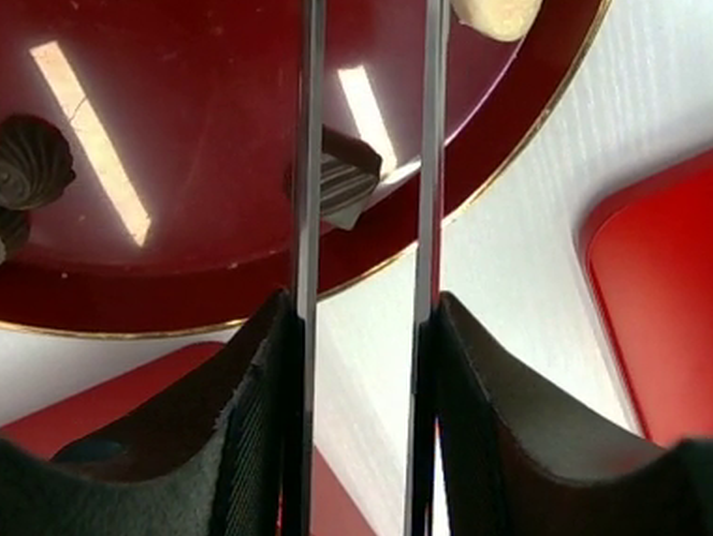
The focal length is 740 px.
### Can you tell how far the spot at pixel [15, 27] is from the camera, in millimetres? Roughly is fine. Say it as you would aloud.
two hundred nineteen millimetres

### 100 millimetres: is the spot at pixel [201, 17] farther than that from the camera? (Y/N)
Y

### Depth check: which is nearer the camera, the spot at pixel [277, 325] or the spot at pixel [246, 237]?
the spot at pixel [277, 325]

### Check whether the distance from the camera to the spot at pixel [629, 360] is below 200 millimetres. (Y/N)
N

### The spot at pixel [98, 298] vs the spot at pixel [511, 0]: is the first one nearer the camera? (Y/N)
N

